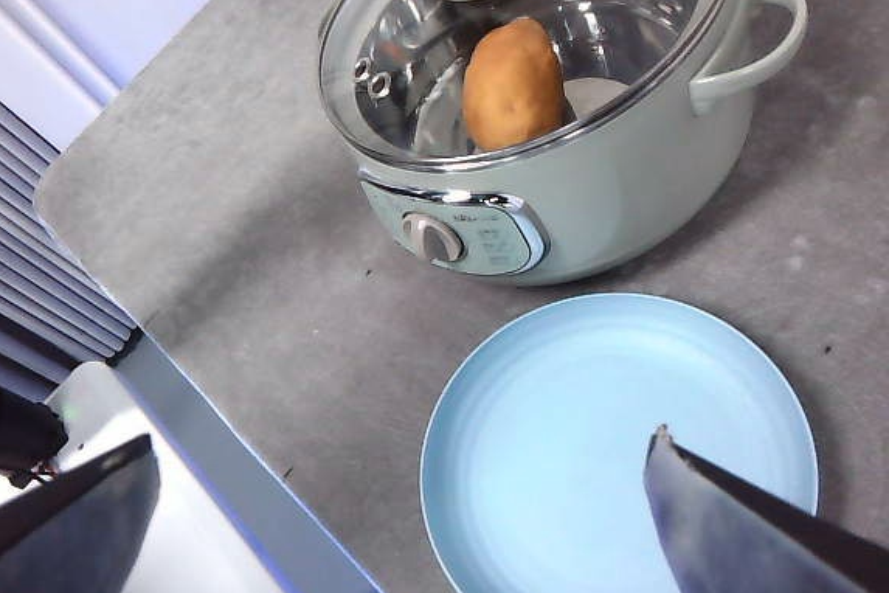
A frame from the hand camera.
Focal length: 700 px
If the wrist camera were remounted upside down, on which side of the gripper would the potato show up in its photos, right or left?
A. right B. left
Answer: B.
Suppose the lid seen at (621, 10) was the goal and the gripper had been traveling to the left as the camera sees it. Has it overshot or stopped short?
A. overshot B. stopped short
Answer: A.
